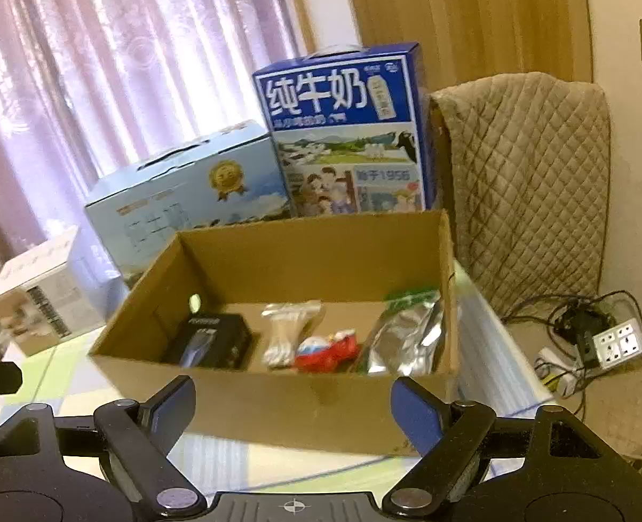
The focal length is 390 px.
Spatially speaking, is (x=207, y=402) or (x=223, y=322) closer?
(x=207, y=402)

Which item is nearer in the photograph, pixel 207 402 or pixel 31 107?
pixel 207 402

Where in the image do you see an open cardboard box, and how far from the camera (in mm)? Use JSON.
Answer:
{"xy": [274, 409], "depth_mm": 310}

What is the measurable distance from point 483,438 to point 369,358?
1.006ft

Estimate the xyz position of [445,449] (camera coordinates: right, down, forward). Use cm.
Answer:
(2.6, 3.7, 7.1)

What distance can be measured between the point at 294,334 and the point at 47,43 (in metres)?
1.40

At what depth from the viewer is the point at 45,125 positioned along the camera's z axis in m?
1.20

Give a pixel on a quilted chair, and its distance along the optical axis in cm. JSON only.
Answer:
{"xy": [523, 184], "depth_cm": 65.6}

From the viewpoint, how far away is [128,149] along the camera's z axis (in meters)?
1.35

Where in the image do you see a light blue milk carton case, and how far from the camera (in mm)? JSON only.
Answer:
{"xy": [182, 190], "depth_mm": 512}

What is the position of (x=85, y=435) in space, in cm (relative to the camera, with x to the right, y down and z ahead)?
(-5.4, 4.0, 7.4)

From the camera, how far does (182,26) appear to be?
3.801 feet

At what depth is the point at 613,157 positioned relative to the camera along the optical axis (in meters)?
0.66

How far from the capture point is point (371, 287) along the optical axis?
19.38 inches

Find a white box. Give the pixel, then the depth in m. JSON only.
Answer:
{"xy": [39, 292], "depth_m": 0.511}

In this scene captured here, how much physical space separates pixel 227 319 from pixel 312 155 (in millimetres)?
267

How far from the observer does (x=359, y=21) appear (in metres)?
0.54

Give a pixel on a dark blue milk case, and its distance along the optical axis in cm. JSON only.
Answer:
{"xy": [342, 131], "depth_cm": 52.8}

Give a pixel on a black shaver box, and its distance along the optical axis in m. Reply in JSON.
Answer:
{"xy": [211, 340], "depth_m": 0.445}

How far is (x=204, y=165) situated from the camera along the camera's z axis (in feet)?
1.66

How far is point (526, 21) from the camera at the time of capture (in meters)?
0.56

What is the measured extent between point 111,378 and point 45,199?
1411mm
